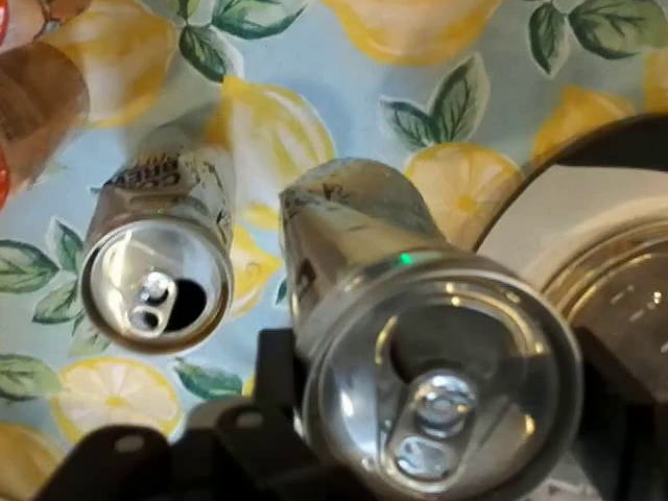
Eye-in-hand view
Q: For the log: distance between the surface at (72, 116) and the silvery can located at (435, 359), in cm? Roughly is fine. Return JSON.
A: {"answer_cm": 26}
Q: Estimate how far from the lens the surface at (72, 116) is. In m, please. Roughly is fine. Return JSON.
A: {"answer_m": 0.34}
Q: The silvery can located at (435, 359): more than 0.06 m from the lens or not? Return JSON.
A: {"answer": true}
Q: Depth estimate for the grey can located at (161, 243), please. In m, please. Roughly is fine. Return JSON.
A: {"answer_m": 0.26}
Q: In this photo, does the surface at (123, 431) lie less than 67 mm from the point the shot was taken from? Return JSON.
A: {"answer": false}
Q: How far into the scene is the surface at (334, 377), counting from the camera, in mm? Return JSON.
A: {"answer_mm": 139}
